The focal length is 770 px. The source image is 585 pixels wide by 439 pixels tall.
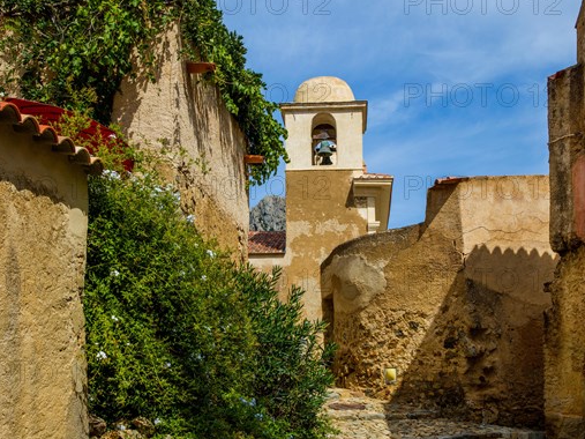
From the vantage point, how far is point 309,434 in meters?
7.89

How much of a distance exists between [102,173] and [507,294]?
7325mm

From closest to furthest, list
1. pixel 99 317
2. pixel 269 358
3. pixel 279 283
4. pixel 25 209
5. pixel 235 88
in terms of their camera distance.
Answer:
pixel 25 209, pixel 99 317, pixel 269 358, pixel 235 88, pixel 279 283

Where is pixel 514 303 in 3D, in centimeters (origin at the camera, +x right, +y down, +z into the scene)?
(331, 125, 1152)

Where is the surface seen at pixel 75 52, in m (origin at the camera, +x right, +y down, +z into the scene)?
(-2.42, -1.86, 8.58)

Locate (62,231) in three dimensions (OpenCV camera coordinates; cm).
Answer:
(-165, 9, 551)

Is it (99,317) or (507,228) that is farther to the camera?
(507,228)

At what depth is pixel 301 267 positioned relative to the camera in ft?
79.6

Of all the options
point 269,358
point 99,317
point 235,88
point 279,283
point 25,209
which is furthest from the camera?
point 279,283

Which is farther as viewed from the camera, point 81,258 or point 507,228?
point 507,228

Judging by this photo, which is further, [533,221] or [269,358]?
[533,221]

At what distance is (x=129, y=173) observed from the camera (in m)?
7.69

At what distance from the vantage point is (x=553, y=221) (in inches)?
386

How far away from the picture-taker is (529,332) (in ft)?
37.6

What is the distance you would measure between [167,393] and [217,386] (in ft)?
1.91

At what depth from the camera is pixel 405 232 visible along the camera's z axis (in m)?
12.9

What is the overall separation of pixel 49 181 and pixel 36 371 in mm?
1294

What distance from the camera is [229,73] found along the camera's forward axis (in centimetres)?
1061

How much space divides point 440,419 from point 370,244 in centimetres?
324

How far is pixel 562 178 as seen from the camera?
9.67 m

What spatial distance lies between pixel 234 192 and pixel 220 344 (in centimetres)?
554

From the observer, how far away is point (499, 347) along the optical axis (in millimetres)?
11531

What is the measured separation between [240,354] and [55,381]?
86.4 inches
